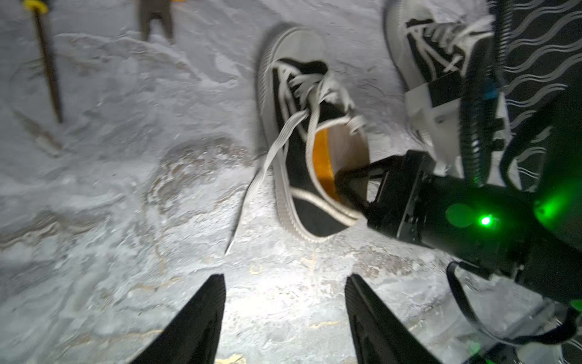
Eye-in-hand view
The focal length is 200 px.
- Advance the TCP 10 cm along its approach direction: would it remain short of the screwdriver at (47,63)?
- yes
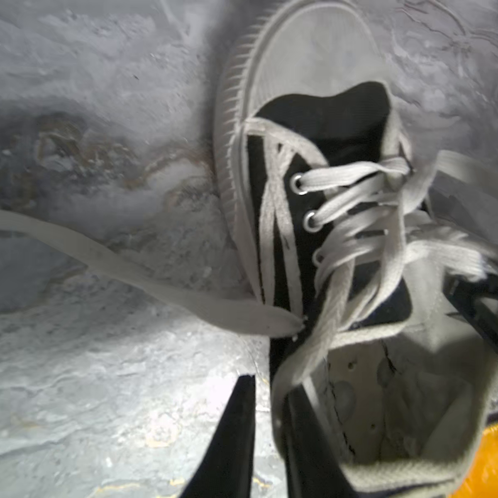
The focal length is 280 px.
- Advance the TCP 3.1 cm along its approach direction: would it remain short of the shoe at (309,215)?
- yes
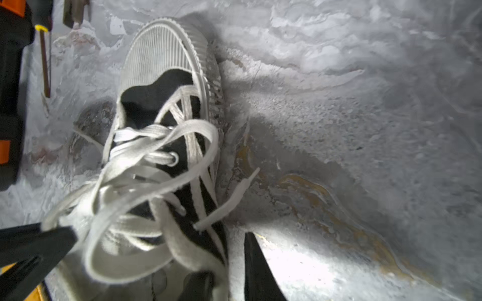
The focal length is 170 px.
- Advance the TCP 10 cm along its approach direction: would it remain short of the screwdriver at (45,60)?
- yes
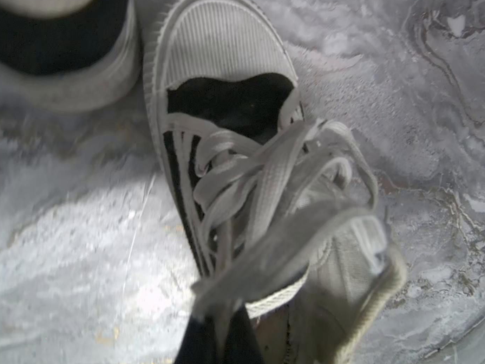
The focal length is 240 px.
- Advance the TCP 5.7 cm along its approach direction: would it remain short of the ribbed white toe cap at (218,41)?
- yes
